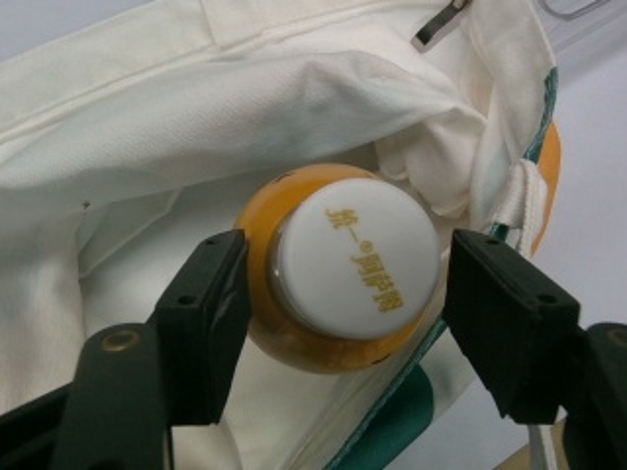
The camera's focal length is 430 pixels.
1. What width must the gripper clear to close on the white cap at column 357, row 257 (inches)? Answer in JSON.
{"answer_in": 1.1}
